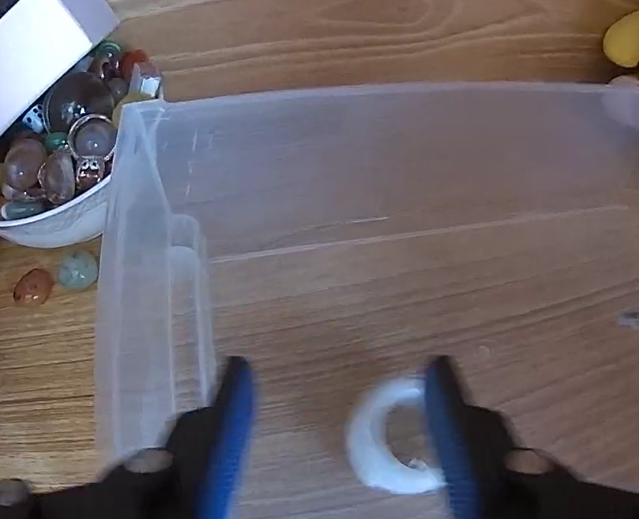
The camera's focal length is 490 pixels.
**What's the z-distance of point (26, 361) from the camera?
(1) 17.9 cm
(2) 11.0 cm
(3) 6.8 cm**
1

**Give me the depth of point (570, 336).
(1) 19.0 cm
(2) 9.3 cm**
1

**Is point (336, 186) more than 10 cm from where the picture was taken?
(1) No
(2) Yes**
2

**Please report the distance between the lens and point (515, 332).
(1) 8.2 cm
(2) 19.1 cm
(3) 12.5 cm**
2

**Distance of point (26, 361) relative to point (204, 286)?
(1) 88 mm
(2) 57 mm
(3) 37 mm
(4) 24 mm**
1

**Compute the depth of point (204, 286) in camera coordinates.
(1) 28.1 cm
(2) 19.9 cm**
2

